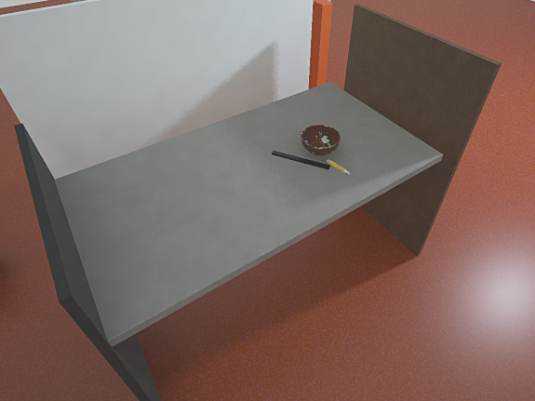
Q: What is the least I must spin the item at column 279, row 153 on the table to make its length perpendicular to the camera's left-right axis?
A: 64°.
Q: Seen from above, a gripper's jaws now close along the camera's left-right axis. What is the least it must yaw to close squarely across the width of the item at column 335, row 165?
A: 41°.
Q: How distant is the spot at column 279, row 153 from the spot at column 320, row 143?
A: 5.9 inches.
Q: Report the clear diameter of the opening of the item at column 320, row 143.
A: 4.7 inches.
